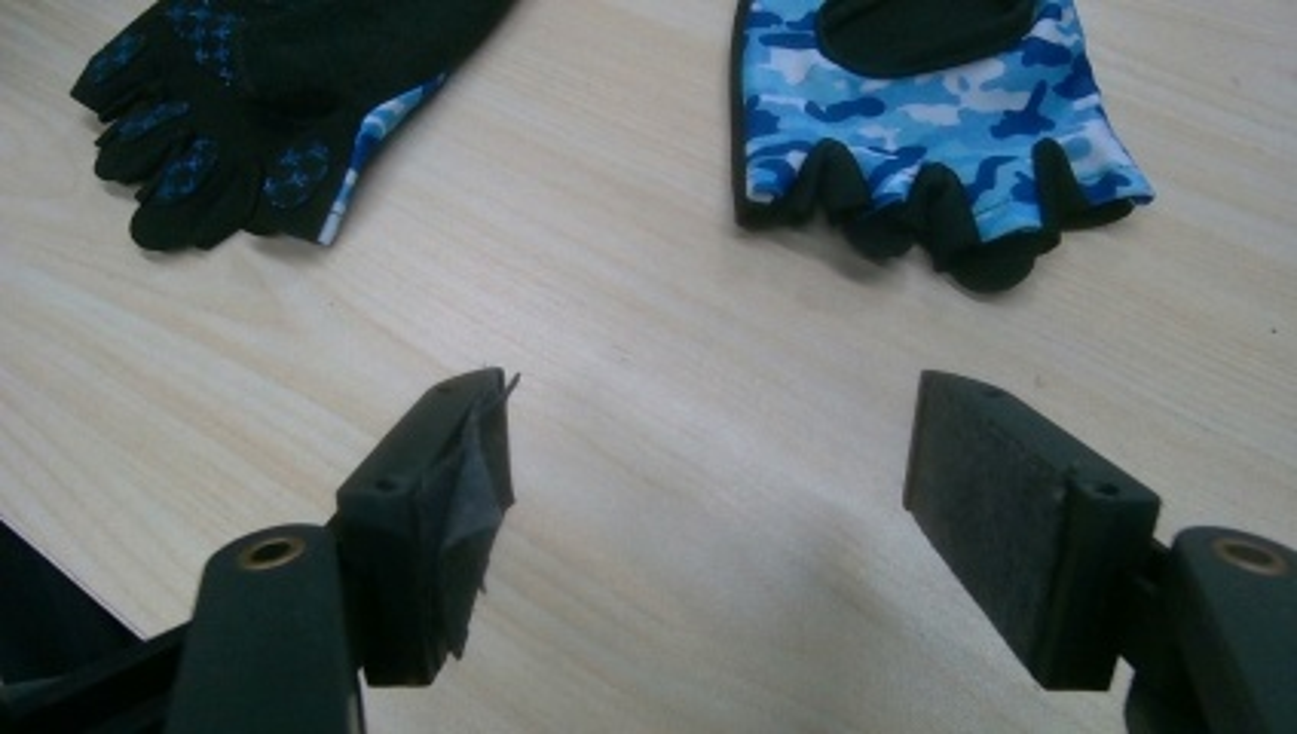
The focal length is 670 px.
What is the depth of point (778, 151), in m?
0.163
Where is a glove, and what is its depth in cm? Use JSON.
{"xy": [922, 120], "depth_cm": 16.8}
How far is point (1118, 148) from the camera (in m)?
0.158
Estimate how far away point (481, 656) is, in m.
0.121
